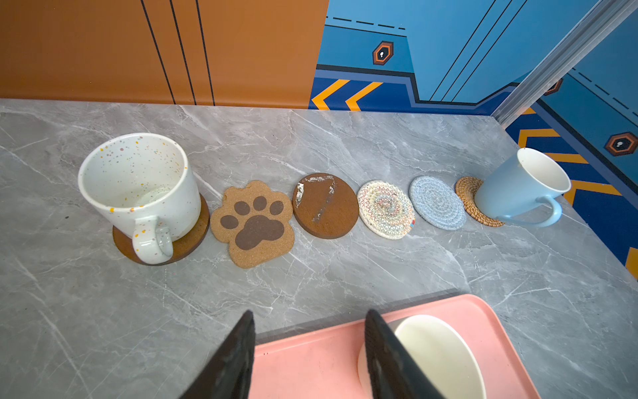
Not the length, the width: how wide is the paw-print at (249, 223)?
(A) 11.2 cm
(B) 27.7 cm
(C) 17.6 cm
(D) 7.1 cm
(A)
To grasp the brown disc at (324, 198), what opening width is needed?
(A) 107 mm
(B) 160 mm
(A)
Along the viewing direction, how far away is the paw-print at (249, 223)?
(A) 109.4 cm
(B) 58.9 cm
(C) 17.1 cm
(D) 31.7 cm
(D)
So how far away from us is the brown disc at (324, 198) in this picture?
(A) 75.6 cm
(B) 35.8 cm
(B)
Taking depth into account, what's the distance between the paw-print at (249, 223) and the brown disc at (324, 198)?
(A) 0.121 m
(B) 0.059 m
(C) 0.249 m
(A)
